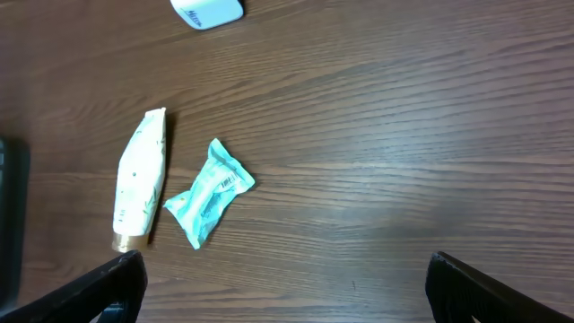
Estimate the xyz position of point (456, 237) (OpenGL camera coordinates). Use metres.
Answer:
(0.181, -0.081, -0.303)

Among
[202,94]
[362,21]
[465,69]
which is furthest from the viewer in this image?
[202,94]

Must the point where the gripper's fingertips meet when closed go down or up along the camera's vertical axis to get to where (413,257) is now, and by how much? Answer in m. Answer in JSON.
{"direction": "down", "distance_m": 0.072}

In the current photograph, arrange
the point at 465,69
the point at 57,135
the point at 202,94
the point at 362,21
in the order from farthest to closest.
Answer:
the point at 57,135 → the point at 202,94 → the point at 362,21 → the point at 465,69

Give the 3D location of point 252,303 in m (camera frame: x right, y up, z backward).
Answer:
(-0.042, -0.188, -0.380)

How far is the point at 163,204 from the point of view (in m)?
0.444

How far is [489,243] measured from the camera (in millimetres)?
293

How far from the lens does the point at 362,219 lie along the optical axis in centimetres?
33.9

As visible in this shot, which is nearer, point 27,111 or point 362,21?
point 362,21

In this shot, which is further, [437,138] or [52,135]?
[52,135]

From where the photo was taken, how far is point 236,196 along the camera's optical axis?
1.311 ft

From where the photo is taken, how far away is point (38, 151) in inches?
22.26

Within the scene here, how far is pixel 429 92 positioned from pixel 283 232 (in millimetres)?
239

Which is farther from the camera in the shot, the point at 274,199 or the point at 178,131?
the point at 178,131

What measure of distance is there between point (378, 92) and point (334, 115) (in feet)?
0.192

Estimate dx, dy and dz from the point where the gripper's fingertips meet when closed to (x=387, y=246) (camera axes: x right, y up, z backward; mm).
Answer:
(116, -62, -232)

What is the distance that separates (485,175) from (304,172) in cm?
19.6

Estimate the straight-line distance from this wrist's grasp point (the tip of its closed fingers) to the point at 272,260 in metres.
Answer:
0.296

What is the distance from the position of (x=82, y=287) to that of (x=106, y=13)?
61.4 cm

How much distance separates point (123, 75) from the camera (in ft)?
1.633

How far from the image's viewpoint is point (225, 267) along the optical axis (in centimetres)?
39.8

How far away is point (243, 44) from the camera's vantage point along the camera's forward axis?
41.7cm

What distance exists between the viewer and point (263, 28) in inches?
16.03

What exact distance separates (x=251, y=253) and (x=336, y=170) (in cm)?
15.8

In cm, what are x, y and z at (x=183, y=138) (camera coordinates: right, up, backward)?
(-15.3, 3.2, -44.1)

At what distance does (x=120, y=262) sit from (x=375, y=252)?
30.1 centimetres

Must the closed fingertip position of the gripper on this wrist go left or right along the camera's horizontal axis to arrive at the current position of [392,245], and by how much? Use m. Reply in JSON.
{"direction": "right", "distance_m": 0.121}
